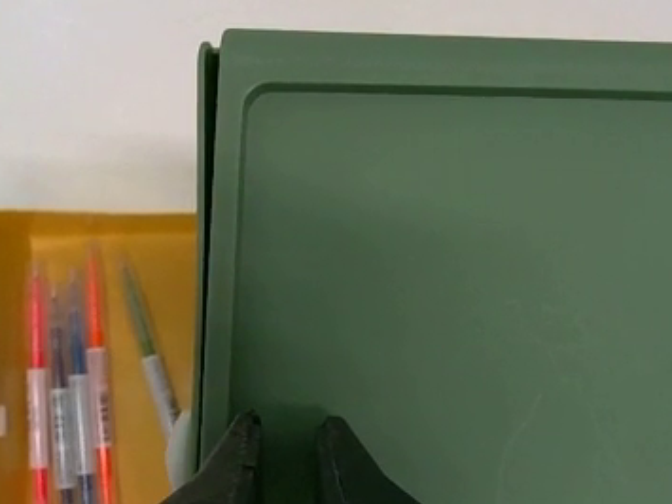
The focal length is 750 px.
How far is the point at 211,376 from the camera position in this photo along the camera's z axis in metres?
0.142

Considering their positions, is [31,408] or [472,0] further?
[472,0]

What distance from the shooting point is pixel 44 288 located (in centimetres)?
35.9

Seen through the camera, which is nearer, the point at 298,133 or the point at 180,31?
the point at 298,133

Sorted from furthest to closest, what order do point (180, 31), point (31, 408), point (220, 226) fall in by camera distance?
point (180, 31) > point (31, 408) > point (220, 226)

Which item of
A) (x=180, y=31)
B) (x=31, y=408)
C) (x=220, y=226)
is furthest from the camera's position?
(x=180, y=31)

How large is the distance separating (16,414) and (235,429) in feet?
0.827

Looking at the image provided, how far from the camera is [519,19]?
392mm

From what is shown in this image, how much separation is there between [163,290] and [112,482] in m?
0.097

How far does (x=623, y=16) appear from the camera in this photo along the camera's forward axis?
0.393 meters

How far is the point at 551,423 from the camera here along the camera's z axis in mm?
151

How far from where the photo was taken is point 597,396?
152mm

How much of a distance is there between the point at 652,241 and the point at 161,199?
26.8cm

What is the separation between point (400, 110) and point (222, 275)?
0.048 metres

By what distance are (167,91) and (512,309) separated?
0.907ft

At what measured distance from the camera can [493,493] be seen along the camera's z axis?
0.149m

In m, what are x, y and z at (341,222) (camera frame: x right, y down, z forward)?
(0.001, -0.006, 0.149)

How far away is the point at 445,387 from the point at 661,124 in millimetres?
67

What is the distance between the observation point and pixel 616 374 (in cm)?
15.3

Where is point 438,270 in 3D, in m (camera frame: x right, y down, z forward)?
(0.020, 0.004, 0.150)

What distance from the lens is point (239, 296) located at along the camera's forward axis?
147mm

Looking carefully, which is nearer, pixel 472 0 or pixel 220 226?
pixel 220 226

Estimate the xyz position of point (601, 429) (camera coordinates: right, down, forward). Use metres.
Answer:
(0.054, 0.036, 0.152)
